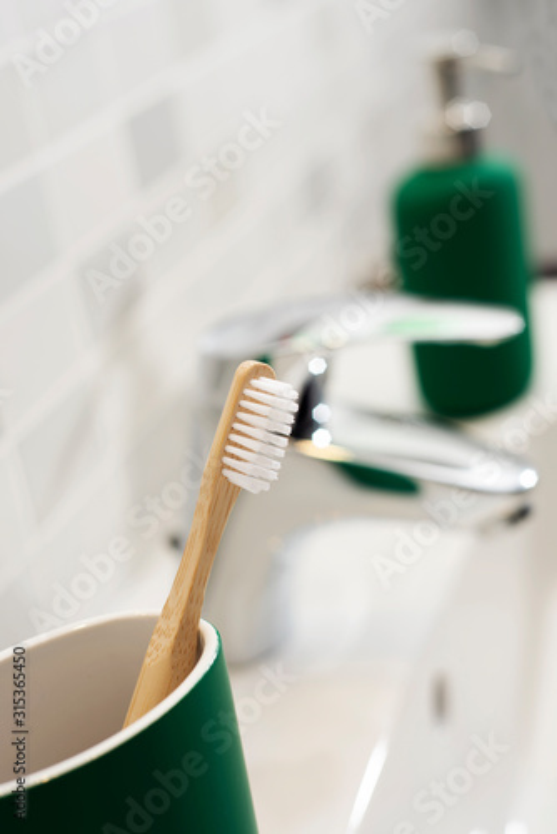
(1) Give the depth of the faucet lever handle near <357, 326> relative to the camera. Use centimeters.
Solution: 50.3 centimeters
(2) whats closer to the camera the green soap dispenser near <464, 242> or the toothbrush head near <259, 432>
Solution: the toothbrush head
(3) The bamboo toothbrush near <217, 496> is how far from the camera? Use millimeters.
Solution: 392 millimeters
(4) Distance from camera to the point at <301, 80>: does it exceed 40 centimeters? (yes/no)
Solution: yes
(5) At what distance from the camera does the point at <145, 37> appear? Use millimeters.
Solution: 624 millimeters
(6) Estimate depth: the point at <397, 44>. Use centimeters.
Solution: 86.4 centimeters
